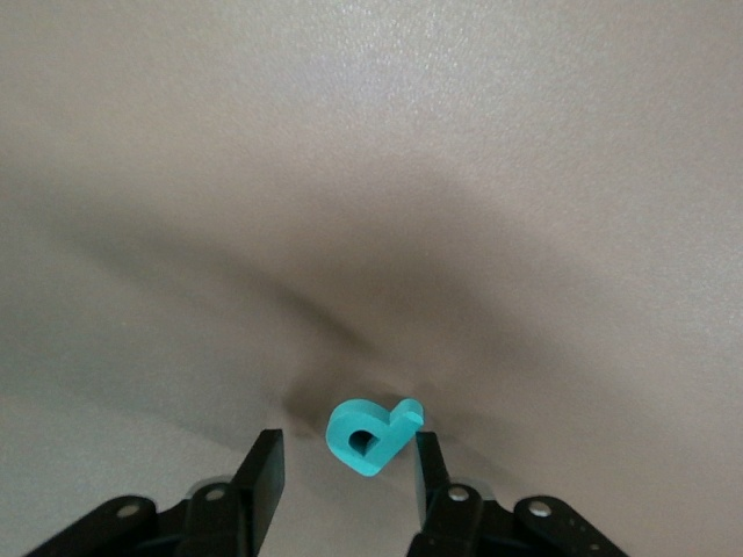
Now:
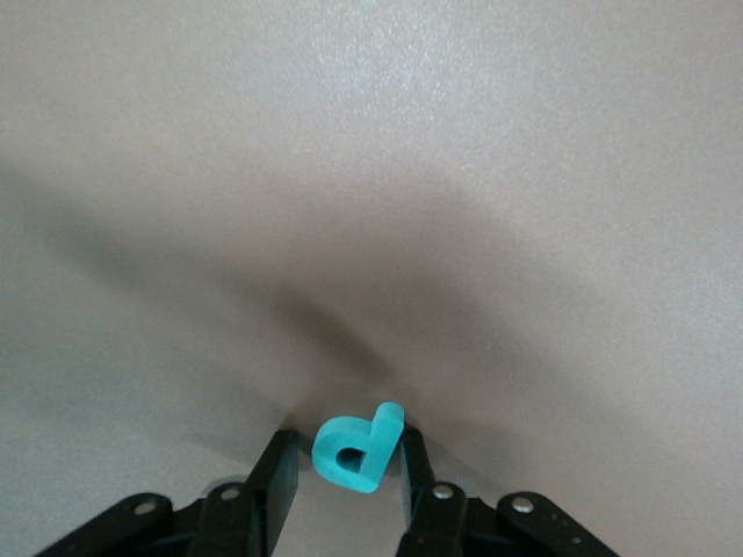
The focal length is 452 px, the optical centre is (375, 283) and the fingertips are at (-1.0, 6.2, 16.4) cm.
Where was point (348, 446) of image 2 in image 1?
[361, 425]
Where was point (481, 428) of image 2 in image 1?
[489, 419]
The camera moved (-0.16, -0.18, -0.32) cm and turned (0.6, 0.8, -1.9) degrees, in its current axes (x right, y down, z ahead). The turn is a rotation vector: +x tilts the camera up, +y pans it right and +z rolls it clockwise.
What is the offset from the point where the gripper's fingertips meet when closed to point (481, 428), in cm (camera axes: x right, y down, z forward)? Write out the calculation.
Match in image 1: (489, 419)
Lens distortion: small
With the camera's turn undone = (489, 419) rotated by (-0.6, -0.8, 1.9) degrees = (478, 427)
Parallax in x = 478 − 481 = -3 px, too small to triangulate
Depth by eye ≈ 15.0 cm
Right of the camera = (x − centre x) × depth / focal length = (481 − 375) × 15.0 / 452 = 3.5 cm
Down from the camera = (y − centre y) × depth / focal length = (428 − 283) × 15.0 / 452 = 4.8 cm
Offset = (right, down, depth) − fingertips = (3.5, 4.8, 15.0) − (-1.0, 6.2, 16.4) = (4.5, -1.4, -1.4) cm
Between the fingers? maybe
